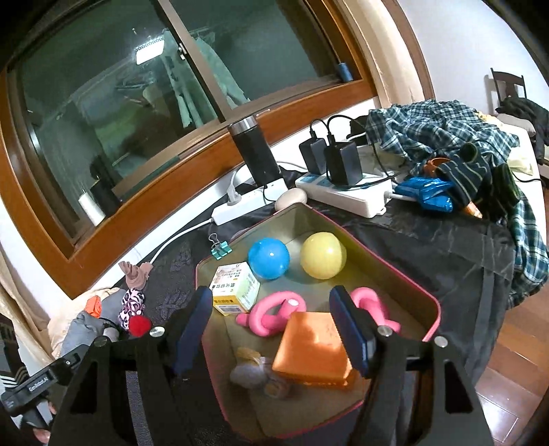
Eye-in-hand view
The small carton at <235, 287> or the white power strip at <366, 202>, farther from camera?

The white power strip.

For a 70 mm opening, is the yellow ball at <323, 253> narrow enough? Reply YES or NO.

YES.

